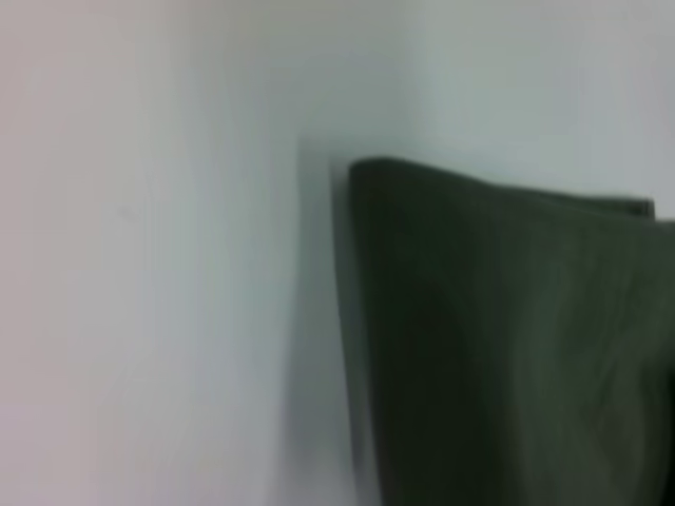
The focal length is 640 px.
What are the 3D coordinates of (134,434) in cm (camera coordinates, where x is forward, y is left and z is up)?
(18.4, 5.5, -5.0)

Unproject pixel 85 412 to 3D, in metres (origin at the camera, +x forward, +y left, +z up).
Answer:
(0.177, 0.067, -0.043)

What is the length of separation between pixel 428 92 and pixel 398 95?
2.0 cm

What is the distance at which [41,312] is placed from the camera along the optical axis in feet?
0.58

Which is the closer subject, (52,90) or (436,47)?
(52,90)

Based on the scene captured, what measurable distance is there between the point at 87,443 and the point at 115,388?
16 millimetres

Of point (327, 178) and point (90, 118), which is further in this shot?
point (327, 178)

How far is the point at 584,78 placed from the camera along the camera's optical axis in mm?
370

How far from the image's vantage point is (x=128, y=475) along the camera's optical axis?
0.18 metres

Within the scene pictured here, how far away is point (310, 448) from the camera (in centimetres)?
21.7

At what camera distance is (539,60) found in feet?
1.13

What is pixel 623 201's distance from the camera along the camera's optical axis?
1.207 ft

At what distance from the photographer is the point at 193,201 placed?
0.21 m

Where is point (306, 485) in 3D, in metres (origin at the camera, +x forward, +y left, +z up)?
(0.213, 0.008, -0.075)

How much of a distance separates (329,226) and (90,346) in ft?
0.32

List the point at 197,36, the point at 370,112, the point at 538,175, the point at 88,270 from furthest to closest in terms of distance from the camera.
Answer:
1. the point at 538,175
2. the point at 370,112
3. the point at 197,36
4. the point at 88,270

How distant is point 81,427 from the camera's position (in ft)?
0.58

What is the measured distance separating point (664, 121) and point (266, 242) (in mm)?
319

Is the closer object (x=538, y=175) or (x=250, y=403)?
(x=250, y=403)

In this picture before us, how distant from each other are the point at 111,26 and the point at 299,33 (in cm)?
7.4

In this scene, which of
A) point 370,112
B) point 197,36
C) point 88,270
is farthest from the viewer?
point 370,112

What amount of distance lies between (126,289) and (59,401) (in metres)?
0.04

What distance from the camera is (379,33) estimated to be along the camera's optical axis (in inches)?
10.89
